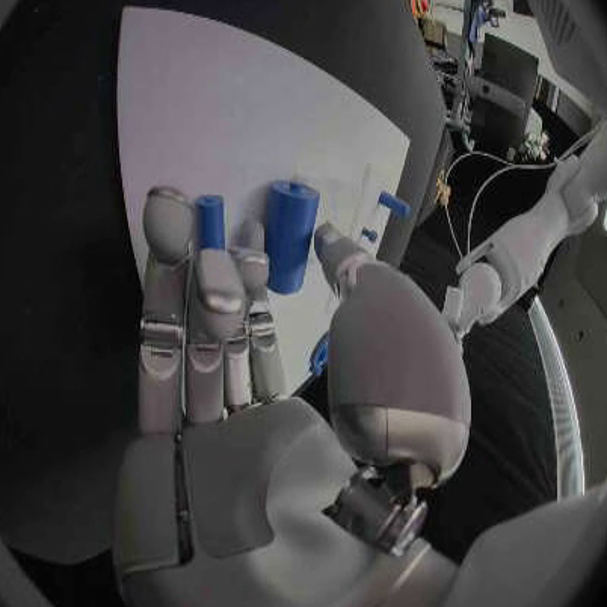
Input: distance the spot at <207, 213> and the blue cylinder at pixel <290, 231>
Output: about 2.1 in
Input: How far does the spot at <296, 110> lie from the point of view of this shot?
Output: about 4.3 in
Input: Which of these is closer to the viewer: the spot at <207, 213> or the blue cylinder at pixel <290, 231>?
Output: the spot at <207, 213>
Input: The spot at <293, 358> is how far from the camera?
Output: about 11.7 in
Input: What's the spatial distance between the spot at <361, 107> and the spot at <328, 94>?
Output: about 2.2 in
